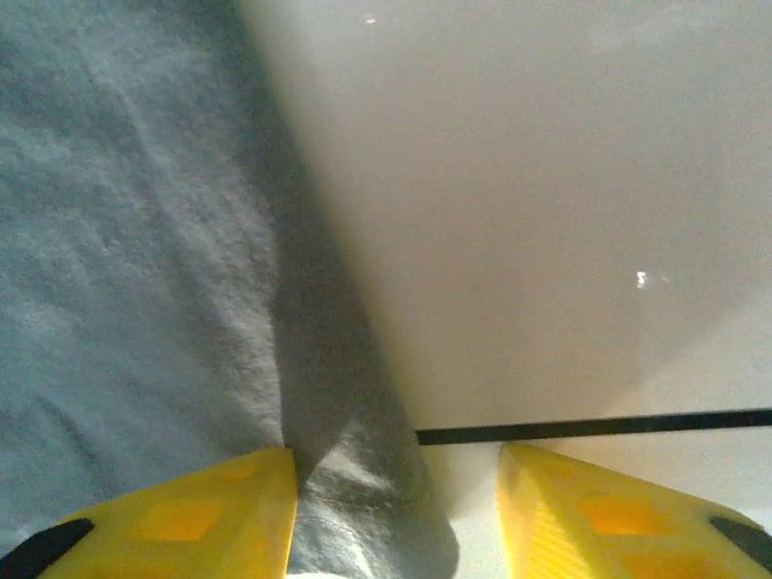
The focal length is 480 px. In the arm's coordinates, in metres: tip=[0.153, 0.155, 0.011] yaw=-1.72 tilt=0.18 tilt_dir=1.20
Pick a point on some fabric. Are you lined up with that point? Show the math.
Fabric: pixel (351, 484)
Going straight down, the gripper lands at: (397, 463)
Error right in the picture ≈ -0.009 m
Error up in the picture ≈ -0.006 m
Picture right, in the arm's axes = (cos(yaw), sin(yaw)) = (cos(-1.72), sin(-1.72)) = (-0.149, -0.989)
Picture up, in the arm's axes = (-sin(yaw), cos(yaw)) = (0.989, -0.149)
Move = error right · picture right + error up · picture up = -0.009 · (-0.149, -0.989) + (-0.006) · (0.989, -0.149) = (-0.005, 0.010) m
Goal = tip + move = (0.153, 0.155) + (-0.005, 0.010) = (0.148, 0.165) m
Length of the move = √((-0.005)² + 0.010²) = 0.011 m
Lined up (within 0.02 m)? 0.011 < 0.02, so yes
